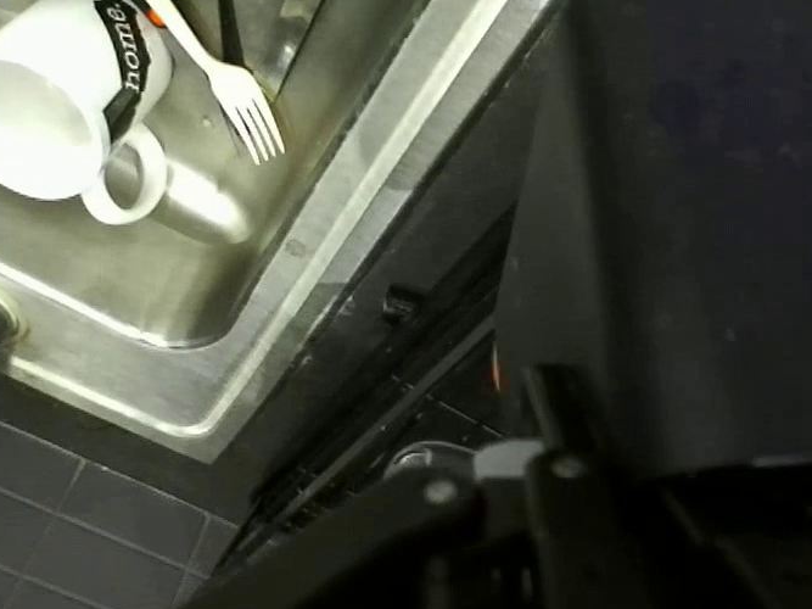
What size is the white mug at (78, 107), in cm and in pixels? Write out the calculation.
Physical span ≈ 13.4 cm
Endpoints: (0, 29), (164, 193)
Apparent span = √((164 - 0)² + (193 - 29)²) = 232 px
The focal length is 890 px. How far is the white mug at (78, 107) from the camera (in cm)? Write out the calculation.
Depth = focal length · physical span / apparent span = 890 · 13.4 / 232 = 51.4 cm
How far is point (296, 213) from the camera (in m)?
0.447
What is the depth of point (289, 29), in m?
0.514
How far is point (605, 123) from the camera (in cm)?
13.7
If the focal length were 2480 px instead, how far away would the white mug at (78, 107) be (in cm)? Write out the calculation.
Depth = focal length · physical span / apparent span = 2480 · 13.4 / 232 = 143.2 cm
